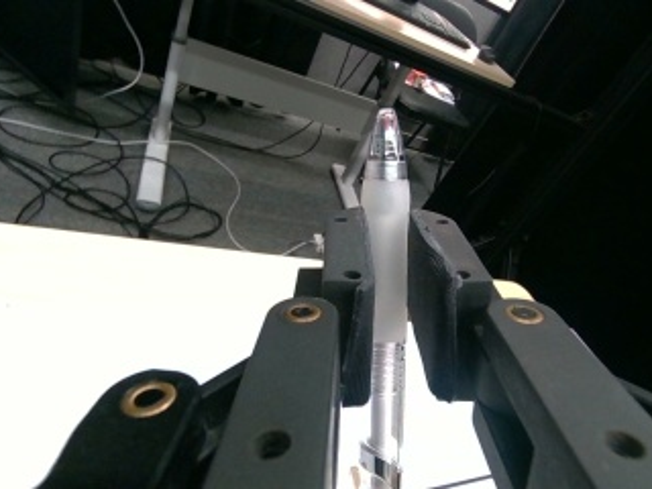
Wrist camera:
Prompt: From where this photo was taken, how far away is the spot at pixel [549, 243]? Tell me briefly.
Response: Maybe 51.0 inches.

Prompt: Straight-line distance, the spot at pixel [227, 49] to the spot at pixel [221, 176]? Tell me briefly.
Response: Around 16.7 inches, point to point.

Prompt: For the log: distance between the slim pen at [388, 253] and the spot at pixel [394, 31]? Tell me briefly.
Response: Roughly 40.4 inches.

